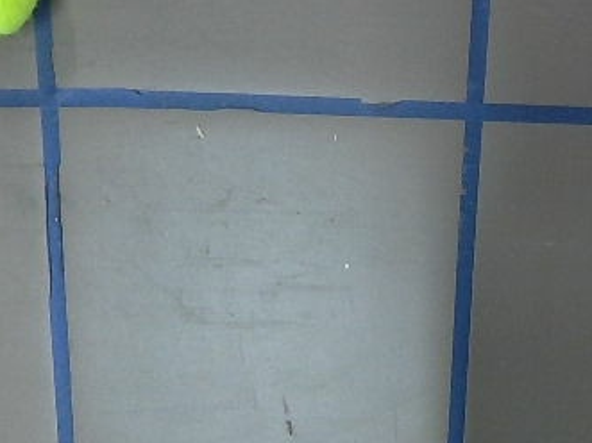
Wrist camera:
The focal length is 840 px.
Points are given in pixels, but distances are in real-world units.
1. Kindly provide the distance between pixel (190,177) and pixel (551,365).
0.239 metres
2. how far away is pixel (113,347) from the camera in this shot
0.517 metres
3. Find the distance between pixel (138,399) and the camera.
0.520 metres
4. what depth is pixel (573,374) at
0.480 metres
